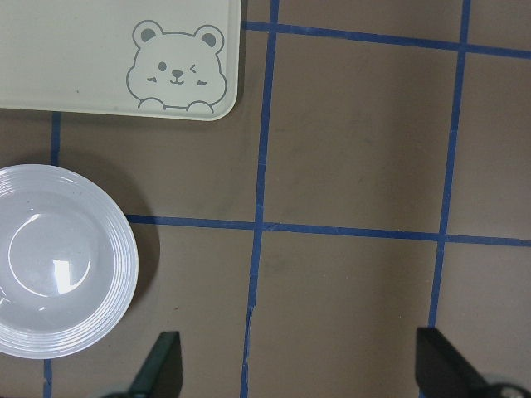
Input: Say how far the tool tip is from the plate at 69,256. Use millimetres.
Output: 389 millimetres.
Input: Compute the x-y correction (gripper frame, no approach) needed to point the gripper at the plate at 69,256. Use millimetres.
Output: 249 millimetres to the left and 44 millimetres down.
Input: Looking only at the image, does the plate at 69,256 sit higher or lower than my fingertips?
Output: Higher.
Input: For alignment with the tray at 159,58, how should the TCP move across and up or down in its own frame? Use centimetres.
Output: 13.8 centimetres to the left and 18.8 centimetres up.
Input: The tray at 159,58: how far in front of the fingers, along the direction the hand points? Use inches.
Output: 12.3 inches.
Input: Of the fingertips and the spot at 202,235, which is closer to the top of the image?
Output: The spot at 202,235.
